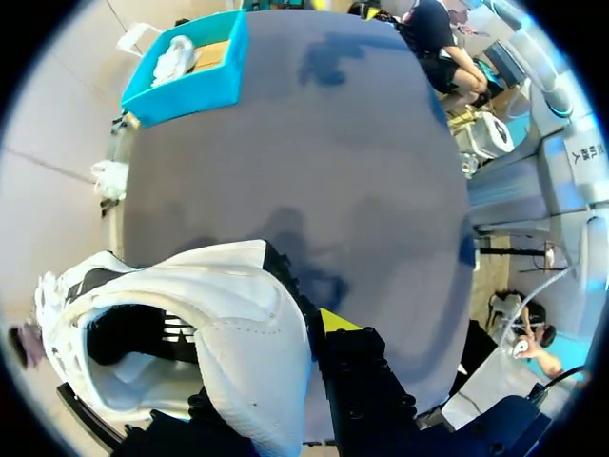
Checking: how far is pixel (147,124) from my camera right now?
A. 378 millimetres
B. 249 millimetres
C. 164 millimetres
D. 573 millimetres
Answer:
A. 378 millimetres
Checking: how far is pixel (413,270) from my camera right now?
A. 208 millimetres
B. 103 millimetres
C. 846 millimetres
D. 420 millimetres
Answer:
D. 420 millimetres
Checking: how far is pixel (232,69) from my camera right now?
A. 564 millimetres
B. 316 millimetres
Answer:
B. 316 millimetres
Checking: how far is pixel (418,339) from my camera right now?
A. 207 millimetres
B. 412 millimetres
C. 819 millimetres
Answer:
B. 412 millimetres
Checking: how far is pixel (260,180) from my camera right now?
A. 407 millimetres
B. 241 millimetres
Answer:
A. 407 millimetres
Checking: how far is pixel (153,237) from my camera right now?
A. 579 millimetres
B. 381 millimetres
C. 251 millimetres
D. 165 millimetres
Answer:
B. 381 millimetres
